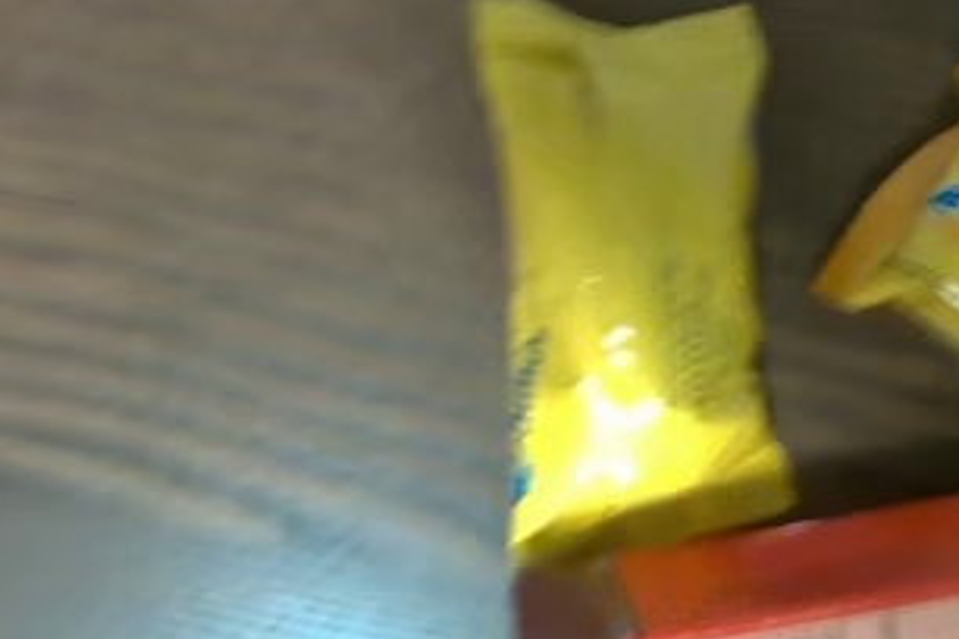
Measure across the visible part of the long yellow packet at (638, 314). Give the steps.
Actual size: about 10.9 cm
Opposite edges: (618, 29), (654, 541)
Size in pixels = sqrt((654 - 618)^2 + (541 - 29)^2) = 513 px
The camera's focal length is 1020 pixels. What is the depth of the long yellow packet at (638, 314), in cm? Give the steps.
Distance from the camera = focal length * actual size / size in pixels = 1020 * 10.9 / 513 = 21.7 cm
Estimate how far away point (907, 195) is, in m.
0.223
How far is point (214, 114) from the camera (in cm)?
23.0
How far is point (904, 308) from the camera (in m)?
0.237
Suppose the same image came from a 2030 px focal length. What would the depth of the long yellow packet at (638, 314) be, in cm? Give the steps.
Distance from the camera = focal length * actual size / size in pixels = 2030 * 10.9 / 513 = 43.1 cm
